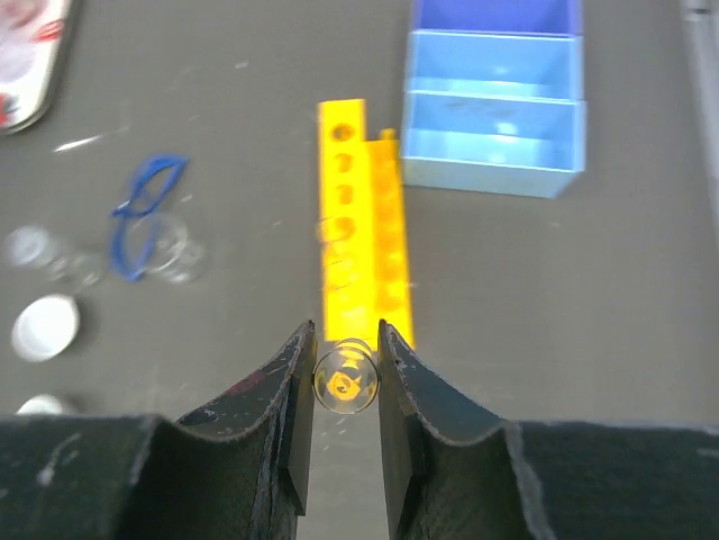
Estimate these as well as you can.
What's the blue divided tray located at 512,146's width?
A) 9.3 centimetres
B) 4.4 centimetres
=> A
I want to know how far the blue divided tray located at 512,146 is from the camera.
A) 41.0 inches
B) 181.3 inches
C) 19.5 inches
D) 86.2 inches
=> C
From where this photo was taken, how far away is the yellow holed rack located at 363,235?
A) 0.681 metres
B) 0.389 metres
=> B
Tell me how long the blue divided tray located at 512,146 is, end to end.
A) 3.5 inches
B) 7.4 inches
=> B
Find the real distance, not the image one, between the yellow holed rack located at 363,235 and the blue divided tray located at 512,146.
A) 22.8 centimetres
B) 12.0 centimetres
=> A
